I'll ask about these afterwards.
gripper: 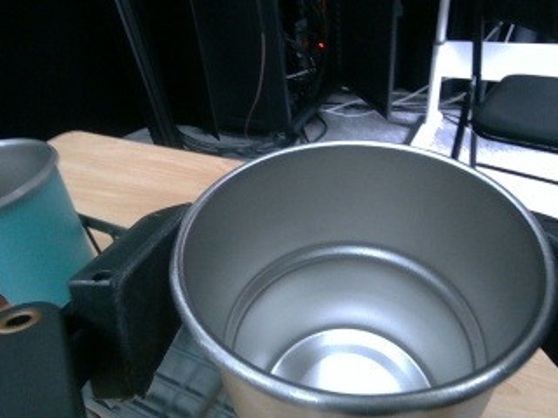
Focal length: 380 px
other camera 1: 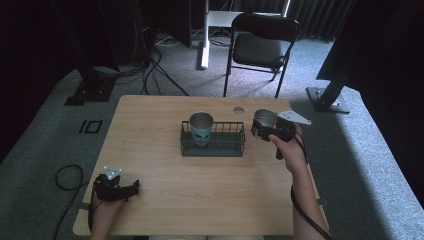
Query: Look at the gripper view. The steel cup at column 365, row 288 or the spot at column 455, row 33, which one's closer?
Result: The steel cup at column 365, row 288.
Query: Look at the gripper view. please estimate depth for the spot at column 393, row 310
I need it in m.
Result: About 0.12 meters.
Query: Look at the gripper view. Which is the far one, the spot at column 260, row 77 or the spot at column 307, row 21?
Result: The spot at column 307, row 21.
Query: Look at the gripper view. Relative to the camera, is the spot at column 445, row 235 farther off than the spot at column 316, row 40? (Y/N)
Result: N.
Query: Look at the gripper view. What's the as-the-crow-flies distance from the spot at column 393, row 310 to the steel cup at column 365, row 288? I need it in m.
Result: About 0.01 meters.
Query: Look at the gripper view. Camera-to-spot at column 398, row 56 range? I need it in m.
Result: About 1.89 meters.
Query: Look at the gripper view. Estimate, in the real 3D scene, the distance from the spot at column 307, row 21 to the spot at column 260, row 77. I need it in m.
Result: About 0.57 meters.
